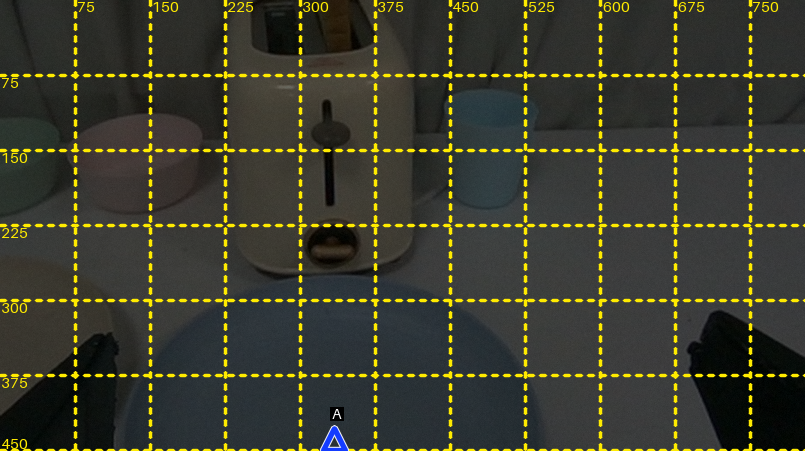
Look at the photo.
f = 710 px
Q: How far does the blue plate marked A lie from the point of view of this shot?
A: 0.391 metres.
